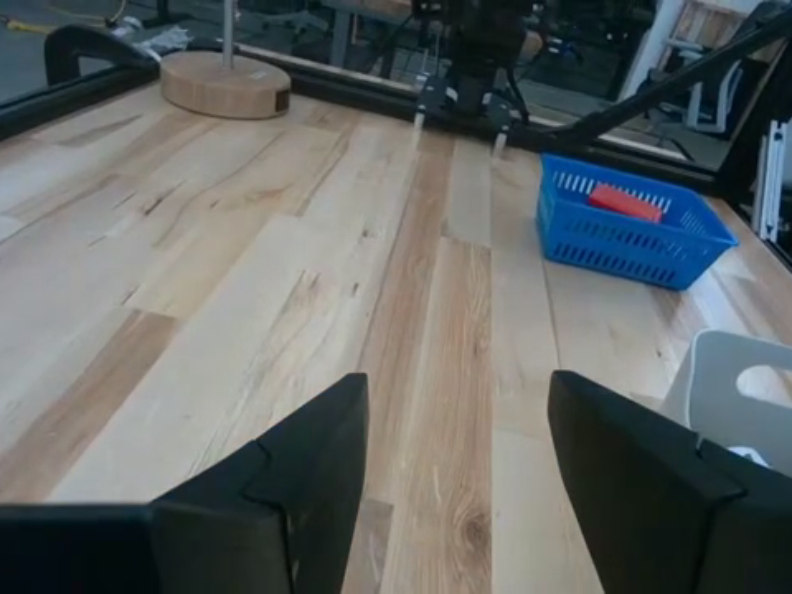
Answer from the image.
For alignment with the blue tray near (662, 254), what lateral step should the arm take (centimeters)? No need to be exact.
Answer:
right 19 cm
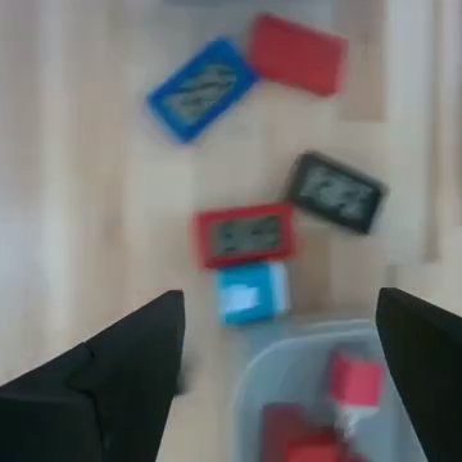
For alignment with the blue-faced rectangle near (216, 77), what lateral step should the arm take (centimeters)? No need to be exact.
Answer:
left 3 cm
